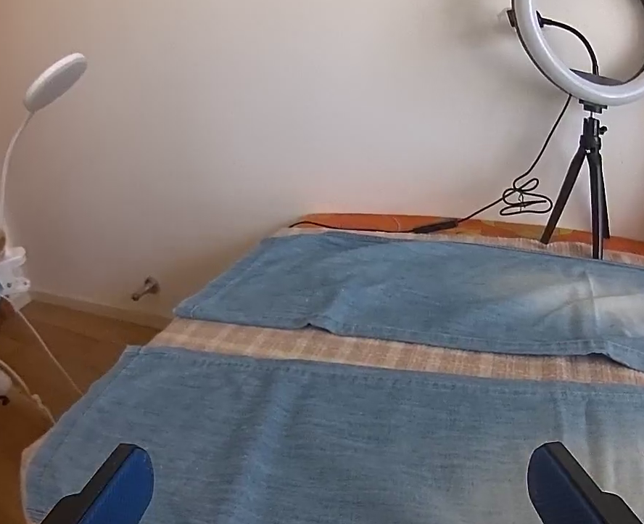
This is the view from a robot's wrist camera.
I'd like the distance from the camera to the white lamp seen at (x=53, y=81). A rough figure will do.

18 inches

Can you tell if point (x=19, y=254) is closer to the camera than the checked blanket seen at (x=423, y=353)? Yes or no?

No

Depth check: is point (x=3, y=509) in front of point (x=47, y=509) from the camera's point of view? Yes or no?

No

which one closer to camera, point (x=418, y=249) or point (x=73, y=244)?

Point (x=418, y=249)

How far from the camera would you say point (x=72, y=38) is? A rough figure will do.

35 inches

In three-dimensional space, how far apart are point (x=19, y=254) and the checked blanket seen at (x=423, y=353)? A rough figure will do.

25 inches

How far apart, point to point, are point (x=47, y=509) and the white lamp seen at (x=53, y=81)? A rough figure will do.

19 inches

